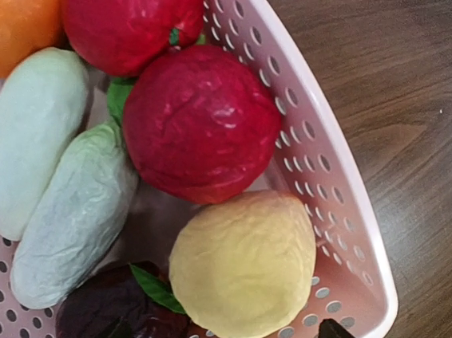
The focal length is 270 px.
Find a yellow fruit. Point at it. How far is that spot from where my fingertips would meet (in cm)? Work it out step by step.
Where the fingertips would meet: at (225, 335), depth ≈ 9.3 cm
Yellow fruit: at (243, 257), depth ≈ 10.5 cm
Forward = object depth - fingertip depth = 10.5 - 9.3 = 1.2 cm
Right of the fingertips ≈ 0.7 cm
Down from the fingertips ≈ -2.8 cm
Total distance = √(forward² + right² + down²) = √(1.2² + 0.7² + (-2.8)²) = 3.1 cm
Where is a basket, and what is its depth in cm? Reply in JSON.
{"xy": [9, 329], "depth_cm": 11.4}
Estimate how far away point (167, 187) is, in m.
0.11
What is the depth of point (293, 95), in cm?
9.7
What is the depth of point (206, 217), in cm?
12.1
